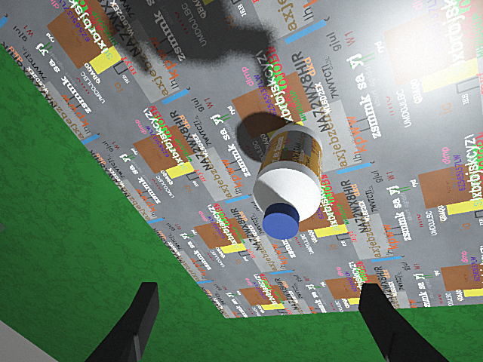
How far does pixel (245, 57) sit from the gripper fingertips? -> About 24.0 centimeters straight-line.
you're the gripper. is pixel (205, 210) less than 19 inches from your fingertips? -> Yes
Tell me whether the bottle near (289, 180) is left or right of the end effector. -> The bottle near (289, 180)? right.
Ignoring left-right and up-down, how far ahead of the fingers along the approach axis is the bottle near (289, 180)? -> The bottle near (289, 180): 12.1 centimeters.
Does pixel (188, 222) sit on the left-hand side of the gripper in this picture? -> Yes
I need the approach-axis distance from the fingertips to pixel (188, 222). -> 30.3 centimeters from the fingertips.
